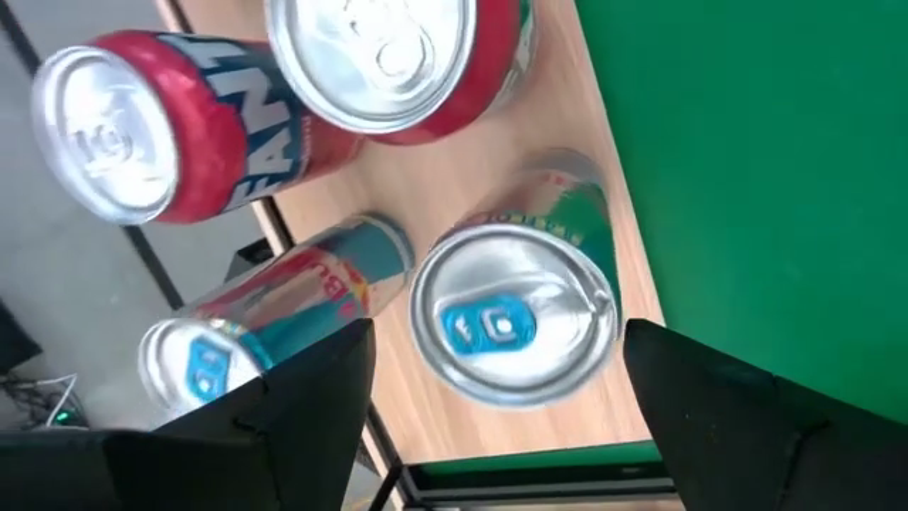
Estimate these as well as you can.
If this picture were projected onto a screen, which side would the red can seen at column 178, row 129 be on for the audience in front: right or left?
Answer: left
Is pulling the silver can seen at column 515, row 311 to the right in the photo a way to move it away from the red can seen at column 178, row 129?
Answer: yes
